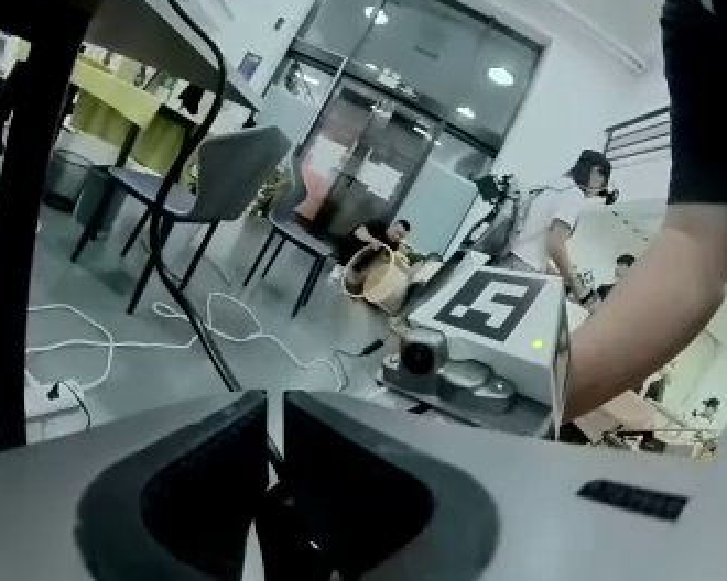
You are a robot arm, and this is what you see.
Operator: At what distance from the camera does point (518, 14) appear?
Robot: From the viewpoint of this photo, point (518, 14) is 378.5 cm away.
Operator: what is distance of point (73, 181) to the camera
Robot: Relative to the camera, point (73, 181) sits at a depth of 115.8 cm.
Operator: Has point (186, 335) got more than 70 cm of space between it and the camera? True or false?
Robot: true
